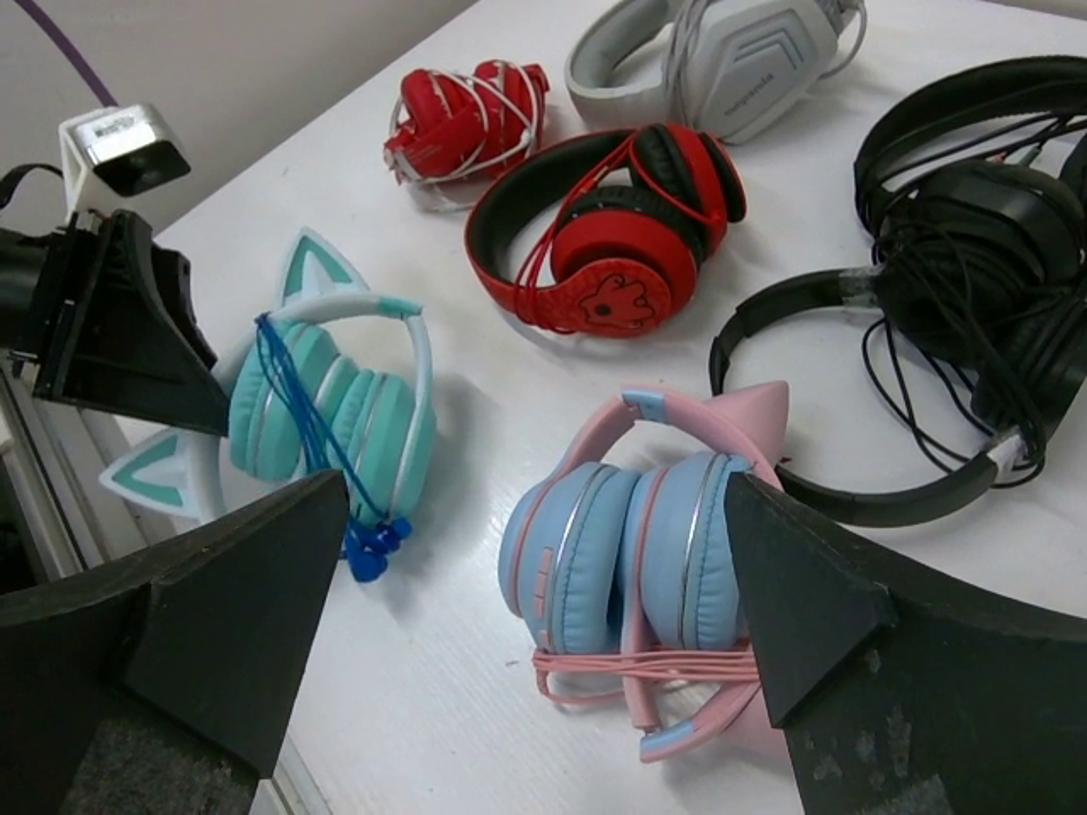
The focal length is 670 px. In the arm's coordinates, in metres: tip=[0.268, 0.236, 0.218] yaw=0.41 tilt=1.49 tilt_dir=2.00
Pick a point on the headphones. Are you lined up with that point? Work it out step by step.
Headphones: pixel (629, 247)
Spot straight below the gripper: (641, 660)
Error right in the picture ≈ 0.012 m
Error up in the picture ≈ 0.205 m
Picture right, in the arm's axes = (cos(yaw), sin(yaw)) = (cos(0.41), sin(0.41)) = (0.917, 0.399)
Picture up, in the arm's axes = (-sin(yaw), cos(yaw)) = (-0.399, 0.917)
Move = error right × picture right + error up × picture up = 0.012 × (0.917, 0.399) + 0.205 × (-0.399, 0.917) = (-0.071, 0.193) m
Target = tip + move = (0.268, 0.236) + (-0.071, 0.193) = (0.197, 0.429) m
Length of the move = √((-0.071)² + 0.193²) = 0.206 m
Lined up (within 0.02 m)? 0.206 ≥ 0.02, so no
